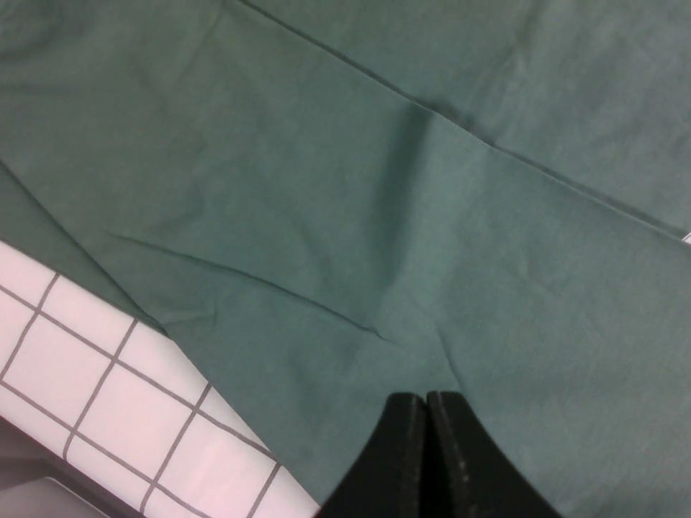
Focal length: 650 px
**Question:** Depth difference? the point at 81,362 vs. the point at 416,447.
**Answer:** 26.6 cm

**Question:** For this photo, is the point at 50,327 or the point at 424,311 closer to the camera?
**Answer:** the point at 424,311

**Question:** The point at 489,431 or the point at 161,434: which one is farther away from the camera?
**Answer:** the point at 161,434

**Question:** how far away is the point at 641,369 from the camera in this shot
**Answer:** 28.7 cm

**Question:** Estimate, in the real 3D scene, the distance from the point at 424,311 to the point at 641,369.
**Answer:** 10.3 cm

